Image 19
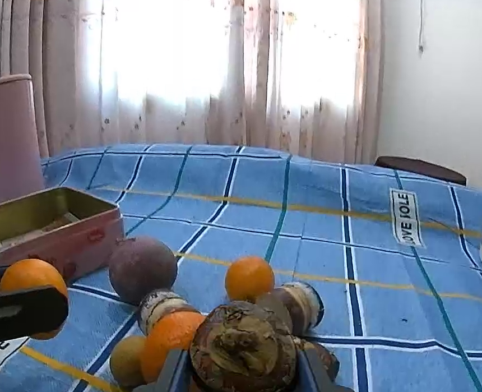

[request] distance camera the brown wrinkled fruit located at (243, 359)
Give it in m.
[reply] 0.10 metres or so.
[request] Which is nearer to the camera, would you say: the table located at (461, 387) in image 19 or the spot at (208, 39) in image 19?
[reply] Pretty sure it's the table located at (461, 387) in image 19.
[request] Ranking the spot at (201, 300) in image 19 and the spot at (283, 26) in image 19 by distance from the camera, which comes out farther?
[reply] I'd go with the spot at (283, 26) in image 19.
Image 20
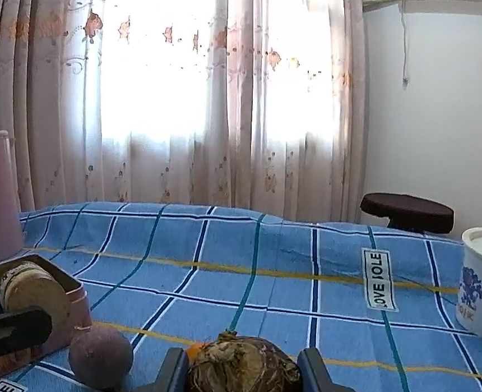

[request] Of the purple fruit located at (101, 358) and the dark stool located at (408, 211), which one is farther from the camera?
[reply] My answer is the dark stool.
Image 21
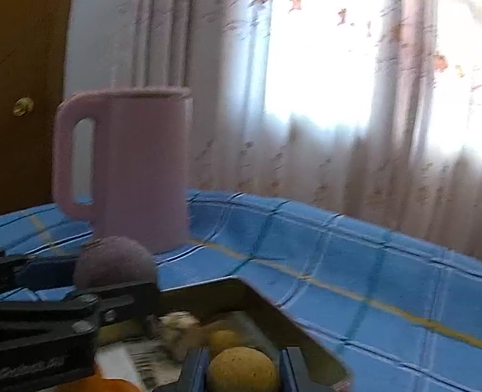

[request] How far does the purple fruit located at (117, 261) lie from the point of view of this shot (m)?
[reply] 0.16 metres.
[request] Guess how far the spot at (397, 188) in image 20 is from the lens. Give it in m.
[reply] Looks like 2.38 metres.
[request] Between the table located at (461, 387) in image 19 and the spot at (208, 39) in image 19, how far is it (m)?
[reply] The distance is about 1.52 metres.
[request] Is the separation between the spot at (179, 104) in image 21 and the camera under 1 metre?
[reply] yes
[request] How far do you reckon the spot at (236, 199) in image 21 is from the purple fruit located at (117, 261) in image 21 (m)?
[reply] ~0.36 metres
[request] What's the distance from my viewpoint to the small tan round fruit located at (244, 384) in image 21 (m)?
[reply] 0.09 metres from the camera.
